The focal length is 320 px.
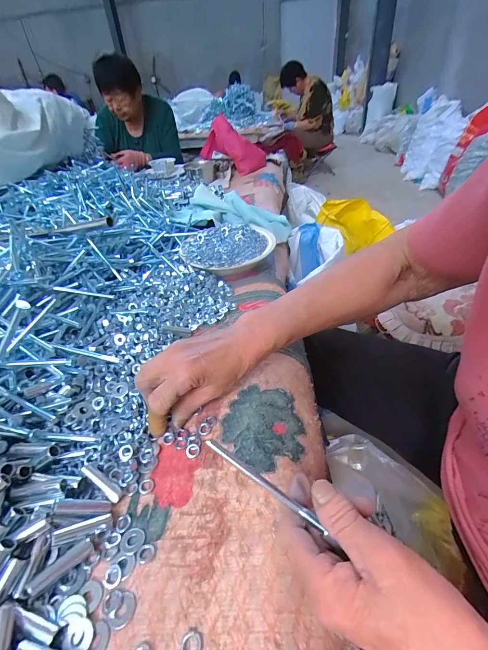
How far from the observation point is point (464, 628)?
0.497 feet

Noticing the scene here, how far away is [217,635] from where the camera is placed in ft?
0.65

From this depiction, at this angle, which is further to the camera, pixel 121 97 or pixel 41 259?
pixel 121 97

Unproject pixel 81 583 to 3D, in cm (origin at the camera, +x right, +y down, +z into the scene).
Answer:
(-11.6, 18.6, 22.6)

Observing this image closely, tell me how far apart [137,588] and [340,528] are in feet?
0.50

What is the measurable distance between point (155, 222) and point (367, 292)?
46.0 centimetres

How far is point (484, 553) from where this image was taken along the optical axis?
10.10 inches

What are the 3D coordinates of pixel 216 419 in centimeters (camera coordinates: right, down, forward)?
(-2.8, 9.9, 32.9)

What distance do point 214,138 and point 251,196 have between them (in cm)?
35.3

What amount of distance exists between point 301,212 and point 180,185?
22.89 inches

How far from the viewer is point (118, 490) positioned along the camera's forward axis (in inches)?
10.78

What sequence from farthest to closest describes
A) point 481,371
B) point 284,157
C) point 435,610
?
point 284,157
point 481,371
point 435,610

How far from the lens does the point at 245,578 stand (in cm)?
21.5

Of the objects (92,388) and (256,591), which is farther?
(92,388)

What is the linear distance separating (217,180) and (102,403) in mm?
994

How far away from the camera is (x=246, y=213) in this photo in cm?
71.4

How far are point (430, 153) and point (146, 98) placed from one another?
1.86m

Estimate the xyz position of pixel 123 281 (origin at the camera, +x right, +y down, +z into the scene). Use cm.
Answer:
(-18.7, -6.8, 49.1)

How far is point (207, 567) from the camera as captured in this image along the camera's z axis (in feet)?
0.74

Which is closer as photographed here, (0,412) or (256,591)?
(256,591)

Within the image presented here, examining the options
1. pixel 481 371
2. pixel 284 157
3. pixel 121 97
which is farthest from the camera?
pixel 284 157

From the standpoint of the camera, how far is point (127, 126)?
1.38 m

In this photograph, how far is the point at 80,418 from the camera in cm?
32.2
